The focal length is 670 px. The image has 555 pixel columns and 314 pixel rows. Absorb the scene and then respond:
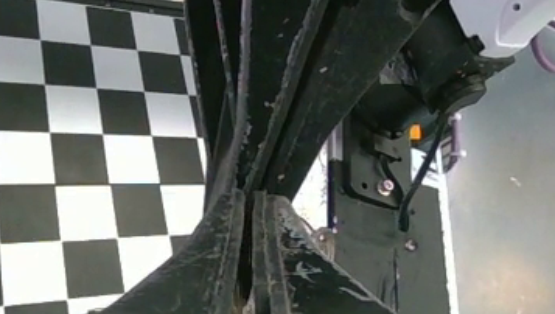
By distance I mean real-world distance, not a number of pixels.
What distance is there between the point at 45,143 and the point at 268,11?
32.5 centimetres

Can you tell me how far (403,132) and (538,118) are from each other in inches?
9.81

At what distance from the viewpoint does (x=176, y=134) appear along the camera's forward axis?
0.480 meters

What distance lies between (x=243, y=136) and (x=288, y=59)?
0.065 feet

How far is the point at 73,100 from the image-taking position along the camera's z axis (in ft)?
1.466

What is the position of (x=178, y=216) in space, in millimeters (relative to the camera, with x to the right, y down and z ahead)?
(-67, 40, 452)

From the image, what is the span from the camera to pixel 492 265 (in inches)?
24.68

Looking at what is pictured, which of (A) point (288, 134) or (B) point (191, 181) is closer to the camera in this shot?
(A) point (288, 134)

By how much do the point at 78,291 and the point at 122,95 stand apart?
143 millimetres

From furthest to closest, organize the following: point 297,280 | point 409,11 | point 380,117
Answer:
point 380,117 > point 409,11 > point 297,280

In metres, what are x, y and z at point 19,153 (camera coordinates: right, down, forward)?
(-0.160, -0.003, 0.411)

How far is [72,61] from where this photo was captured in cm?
45.8

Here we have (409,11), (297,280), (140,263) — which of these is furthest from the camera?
(140,263)

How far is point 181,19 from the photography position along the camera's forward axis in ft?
1.736

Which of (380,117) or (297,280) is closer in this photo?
(297,280)

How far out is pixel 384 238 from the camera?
1.861 ft

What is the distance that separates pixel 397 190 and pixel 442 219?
59 mm

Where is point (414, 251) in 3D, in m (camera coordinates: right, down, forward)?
(0.117, 0.080, 0.580)

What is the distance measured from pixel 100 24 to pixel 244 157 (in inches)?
14.63

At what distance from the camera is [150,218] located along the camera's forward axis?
441 millimetres

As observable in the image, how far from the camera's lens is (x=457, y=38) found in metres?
0.504

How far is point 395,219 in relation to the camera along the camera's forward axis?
583 mm

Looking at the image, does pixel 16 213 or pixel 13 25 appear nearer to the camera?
pixel 16 213
